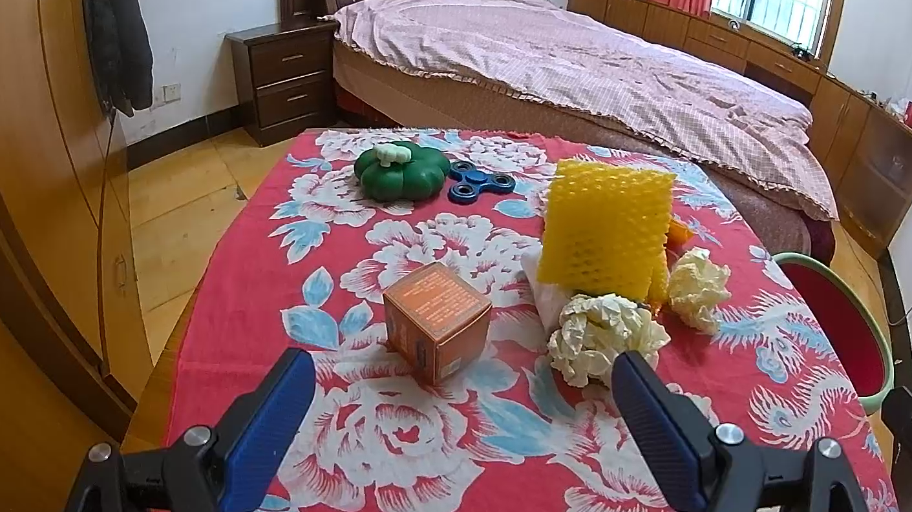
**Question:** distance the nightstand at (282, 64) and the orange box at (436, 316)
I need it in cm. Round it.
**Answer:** 168

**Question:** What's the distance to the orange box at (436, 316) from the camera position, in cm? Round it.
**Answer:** 21

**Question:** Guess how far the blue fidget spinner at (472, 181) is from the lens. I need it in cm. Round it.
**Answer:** 39

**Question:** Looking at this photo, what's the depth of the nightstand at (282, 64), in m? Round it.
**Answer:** 1.46

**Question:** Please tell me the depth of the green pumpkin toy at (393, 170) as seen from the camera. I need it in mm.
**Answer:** 361

